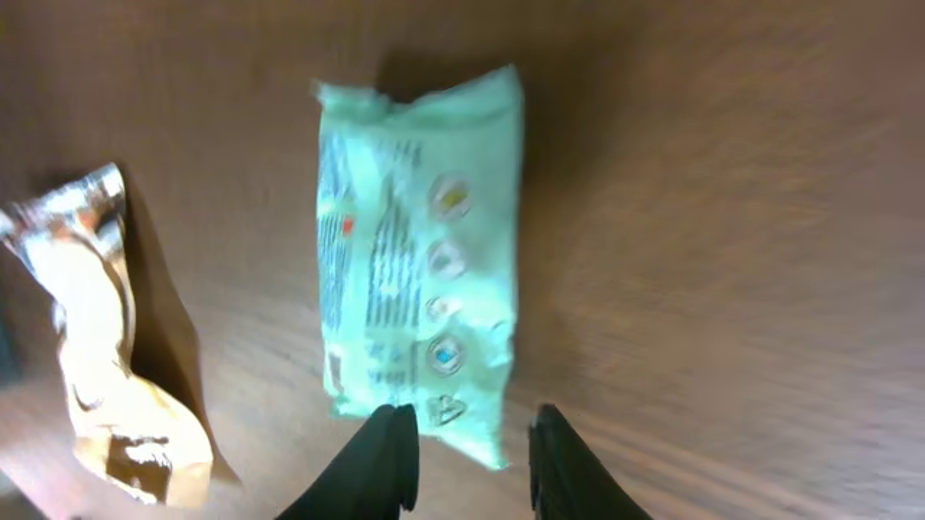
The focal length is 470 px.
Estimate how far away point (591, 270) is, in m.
0.15
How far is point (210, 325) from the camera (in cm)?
27.8
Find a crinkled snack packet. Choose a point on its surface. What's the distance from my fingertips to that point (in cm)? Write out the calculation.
Where the fingertips would meet: at (457, 431), depth ≈ 9.5 cm
Crinkled snack packet: at (419, 168), depth ≈ 13.2 cm
Ahead = object depth - fingertip depth = 13.2 - 9.5 = 3.7 cm
Right of the fingertips ≈ -1.1 cm
Down from the fingertips ≈ -6.0 cm
Straight-line distance = √(ahead² + right² + down²) = √(3.7² + (-1.1)² + (-6.0)²) = 7.1 cm
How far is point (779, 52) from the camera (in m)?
0.11
